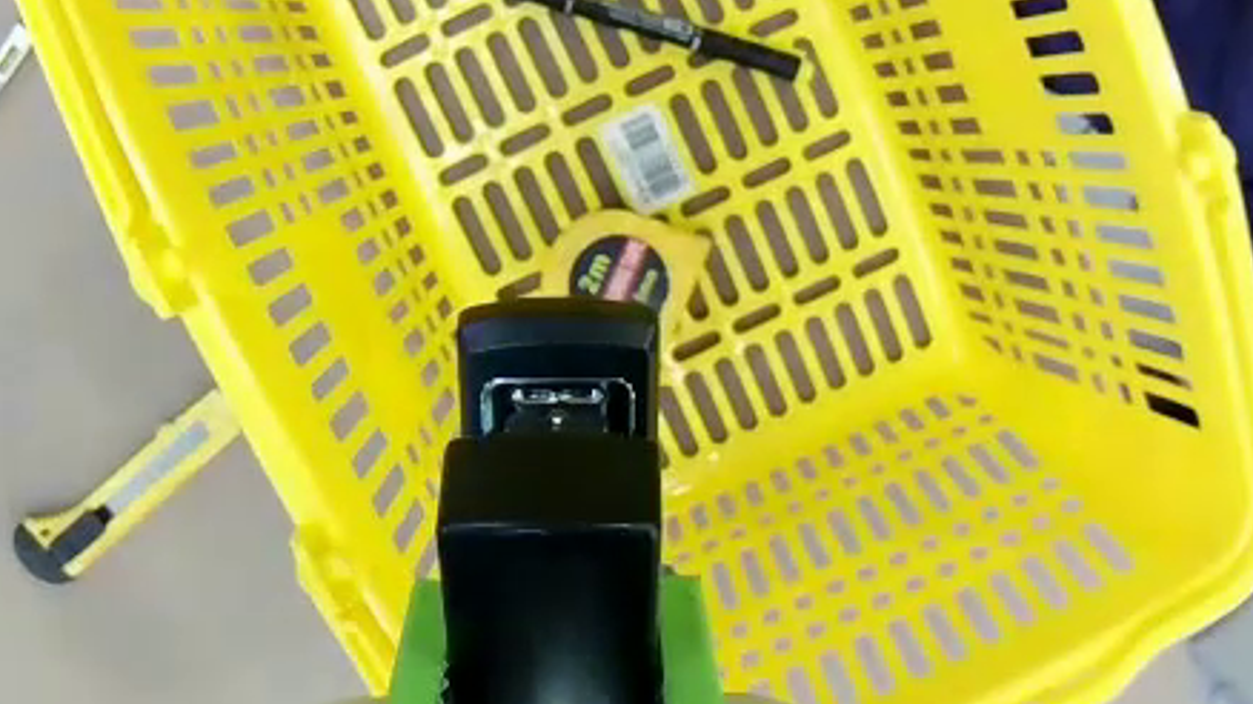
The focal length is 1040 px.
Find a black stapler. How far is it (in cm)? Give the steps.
Position in the image: (550, 653)
Edge pixels: (444, 624), (661, 617)
Size in the image = sqrt((661 - 444)^2 + (624 - 617)^2) = 217 px
True size ≈ 2.5 cm
Distance from the camera = focal length * true size / size in the image = 1040 * 2.5 / 217 = 12.0 cm
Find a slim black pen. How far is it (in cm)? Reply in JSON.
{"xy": [647, 21], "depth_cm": 38.8}
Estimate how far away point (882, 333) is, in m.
0.426
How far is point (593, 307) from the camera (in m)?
0.146
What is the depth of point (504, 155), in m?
0.414
